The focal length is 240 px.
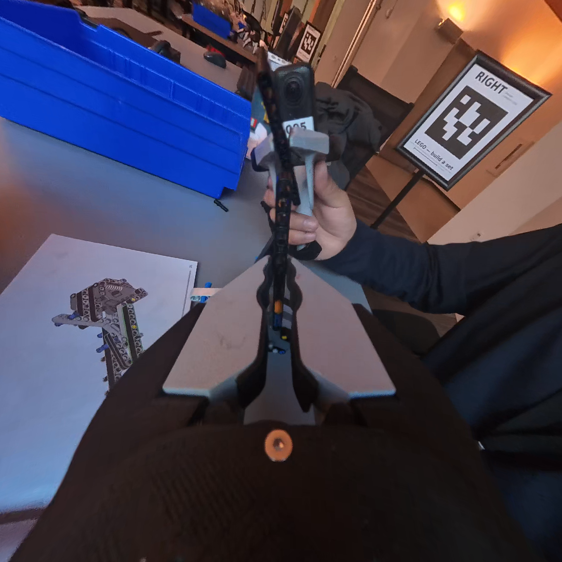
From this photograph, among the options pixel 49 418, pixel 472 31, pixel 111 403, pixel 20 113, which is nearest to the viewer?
pixel 111 403

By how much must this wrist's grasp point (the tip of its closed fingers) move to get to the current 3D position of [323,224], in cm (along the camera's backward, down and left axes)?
(-13.3, -5.3, -5.1)

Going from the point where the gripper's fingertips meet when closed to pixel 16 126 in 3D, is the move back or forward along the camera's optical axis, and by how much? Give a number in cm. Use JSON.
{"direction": "forward", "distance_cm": 13.4}

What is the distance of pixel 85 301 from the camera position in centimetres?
18.9

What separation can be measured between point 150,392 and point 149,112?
331 mm

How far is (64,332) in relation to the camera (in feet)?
0.56

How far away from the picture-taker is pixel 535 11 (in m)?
3.61

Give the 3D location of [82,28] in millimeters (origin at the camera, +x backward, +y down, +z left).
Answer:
(-361, -386, 304)

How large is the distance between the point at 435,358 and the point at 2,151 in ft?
1.91

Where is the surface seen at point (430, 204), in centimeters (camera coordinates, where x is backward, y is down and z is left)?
(-387.1, -125.6, -245.3)

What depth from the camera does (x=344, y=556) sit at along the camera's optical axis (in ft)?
0.12

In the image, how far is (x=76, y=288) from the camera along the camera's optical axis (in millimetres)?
193

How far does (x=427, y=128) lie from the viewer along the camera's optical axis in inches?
31.75

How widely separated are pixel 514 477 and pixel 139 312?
36.8cm

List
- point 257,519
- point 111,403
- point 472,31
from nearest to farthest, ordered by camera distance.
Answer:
point 257,519, point 111,403, point 472,31

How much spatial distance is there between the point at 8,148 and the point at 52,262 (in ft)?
0.59

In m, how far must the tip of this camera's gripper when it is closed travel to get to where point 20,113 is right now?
0.38

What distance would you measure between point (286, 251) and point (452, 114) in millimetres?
989

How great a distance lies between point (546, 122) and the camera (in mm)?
3585

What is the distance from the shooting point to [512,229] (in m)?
2.17

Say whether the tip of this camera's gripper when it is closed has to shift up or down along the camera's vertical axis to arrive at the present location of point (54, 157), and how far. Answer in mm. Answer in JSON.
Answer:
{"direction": "up", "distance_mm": 132}

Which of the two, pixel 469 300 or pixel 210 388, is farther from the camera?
pixel 469 300

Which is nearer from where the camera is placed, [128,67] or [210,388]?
[210,388]

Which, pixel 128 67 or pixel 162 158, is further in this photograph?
pixel 128 67

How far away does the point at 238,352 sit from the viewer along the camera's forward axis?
0.07 meters

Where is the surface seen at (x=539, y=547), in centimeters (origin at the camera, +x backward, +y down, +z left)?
(-19.4, 22.0, -21.3)

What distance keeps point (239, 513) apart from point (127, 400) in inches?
1.57
